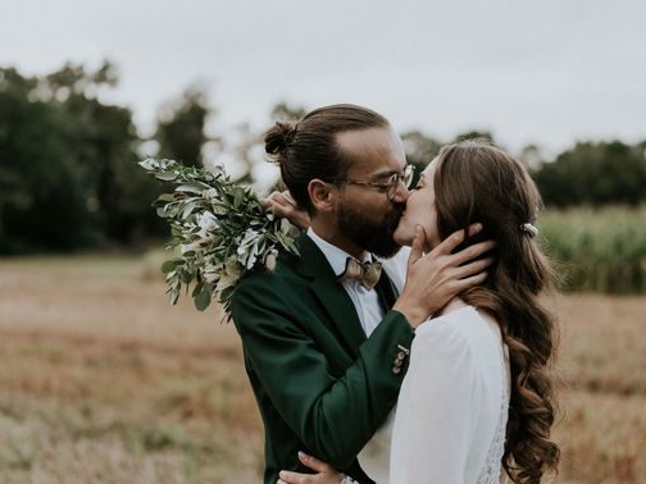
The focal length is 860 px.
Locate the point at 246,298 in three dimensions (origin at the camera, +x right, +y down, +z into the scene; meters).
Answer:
(-0.23, 0.17, 2.60)

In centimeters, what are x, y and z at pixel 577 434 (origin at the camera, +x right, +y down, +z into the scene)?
(184, 139, 620)

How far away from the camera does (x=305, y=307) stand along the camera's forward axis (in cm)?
254

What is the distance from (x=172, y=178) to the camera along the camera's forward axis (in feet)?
9.63

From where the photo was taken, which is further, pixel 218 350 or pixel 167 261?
pixel 218 350

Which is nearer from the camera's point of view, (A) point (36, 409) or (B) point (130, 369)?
(A) point (36, 409)

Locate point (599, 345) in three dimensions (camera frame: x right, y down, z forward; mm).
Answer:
(3002, 1122, 9376)

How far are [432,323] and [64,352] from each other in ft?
30.4

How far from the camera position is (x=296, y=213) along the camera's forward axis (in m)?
2.92

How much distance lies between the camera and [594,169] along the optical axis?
4581 cm

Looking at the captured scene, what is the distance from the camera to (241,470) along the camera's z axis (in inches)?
247

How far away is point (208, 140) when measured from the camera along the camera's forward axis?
66282mm

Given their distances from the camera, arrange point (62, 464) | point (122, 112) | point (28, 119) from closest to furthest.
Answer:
point (62, 464) → point (28, 119) → point (122, 112)

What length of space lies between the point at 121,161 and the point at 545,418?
60.5 m

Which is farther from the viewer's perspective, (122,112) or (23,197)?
(122,112)

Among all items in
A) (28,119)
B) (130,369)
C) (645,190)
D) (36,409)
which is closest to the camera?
(36,409)

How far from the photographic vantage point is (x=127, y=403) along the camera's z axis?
8265mm

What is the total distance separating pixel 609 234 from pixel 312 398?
48.4 feet

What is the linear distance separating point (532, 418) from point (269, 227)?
3.42 ft

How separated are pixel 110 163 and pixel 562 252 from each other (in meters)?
50.1

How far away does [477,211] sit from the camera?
2309mm

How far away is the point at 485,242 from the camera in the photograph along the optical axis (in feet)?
7.61

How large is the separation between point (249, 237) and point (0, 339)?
979 centimetres
